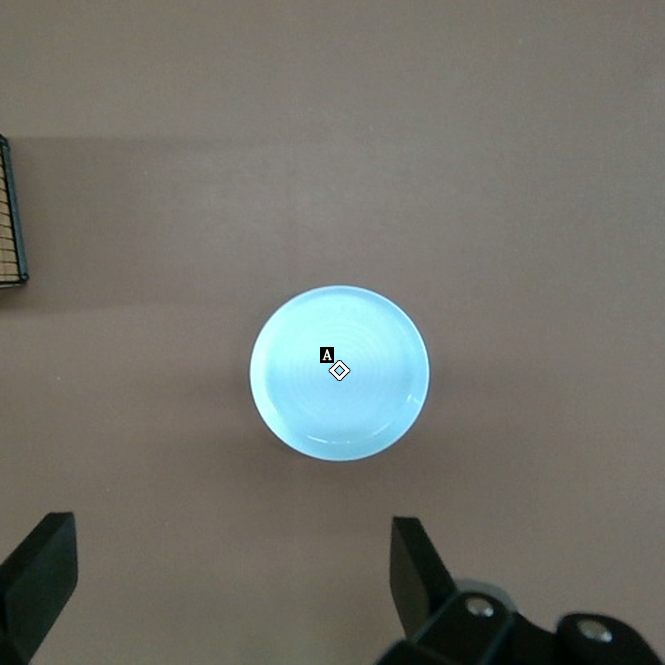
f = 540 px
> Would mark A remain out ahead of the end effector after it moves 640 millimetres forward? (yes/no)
No.
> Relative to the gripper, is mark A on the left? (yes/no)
No.
